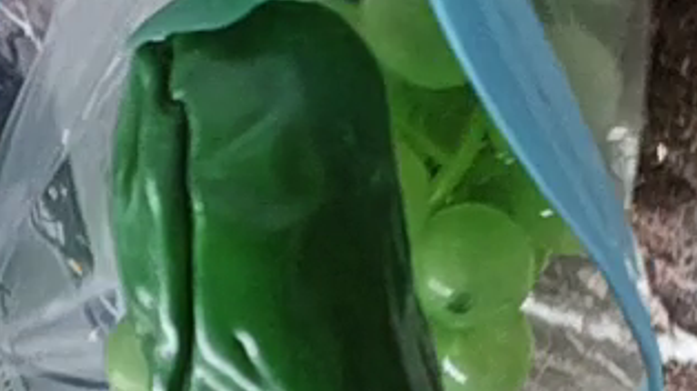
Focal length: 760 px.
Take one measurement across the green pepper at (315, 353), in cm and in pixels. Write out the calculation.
Actual size ≈ 2.3 cm
Endpoints: (152, 385), (426, 332)
Size in pixels = √((426 - 152)² + (385 - 332)²) = 279 px
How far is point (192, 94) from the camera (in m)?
0.06
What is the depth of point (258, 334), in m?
0.06
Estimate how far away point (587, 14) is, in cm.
14.9
